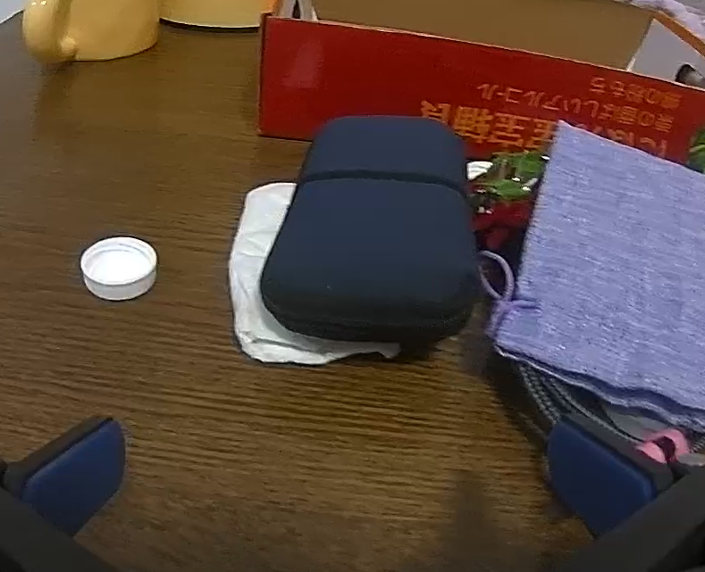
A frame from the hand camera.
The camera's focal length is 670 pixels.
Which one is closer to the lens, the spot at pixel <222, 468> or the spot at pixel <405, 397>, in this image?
The spot at pixel <222, 468>.
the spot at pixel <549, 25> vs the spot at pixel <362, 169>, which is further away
The spot at pixel <549, 25>.
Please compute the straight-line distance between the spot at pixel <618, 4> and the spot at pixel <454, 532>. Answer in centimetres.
50 cm.
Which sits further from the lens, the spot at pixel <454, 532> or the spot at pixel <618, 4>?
The spot at pixel <618, 4>.
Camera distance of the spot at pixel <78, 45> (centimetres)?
43 cm.
